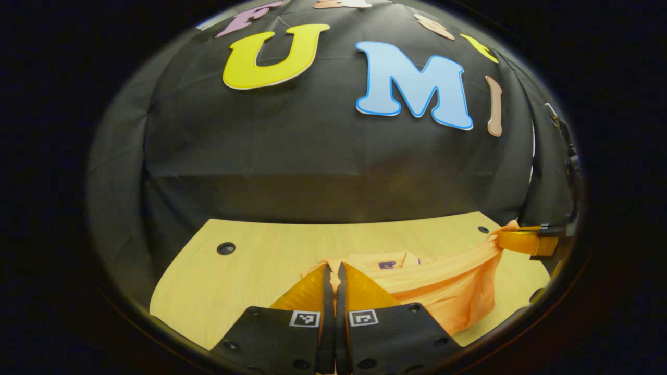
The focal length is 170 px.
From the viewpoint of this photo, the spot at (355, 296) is 8 centimetres away.
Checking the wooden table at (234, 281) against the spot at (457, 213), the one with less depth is the wooden table at (234, 281).
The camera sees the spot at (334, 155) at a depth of 42 centimetres.
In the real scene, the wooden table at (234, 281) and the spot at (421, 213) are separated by 60 centimetres, point to point.
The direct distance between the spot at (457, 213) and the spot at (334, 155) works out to 57 centimetres.
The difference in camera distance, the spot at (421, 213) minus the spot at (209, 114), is 18 centimetres.
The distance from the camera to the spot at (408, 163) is 44 centimetres.
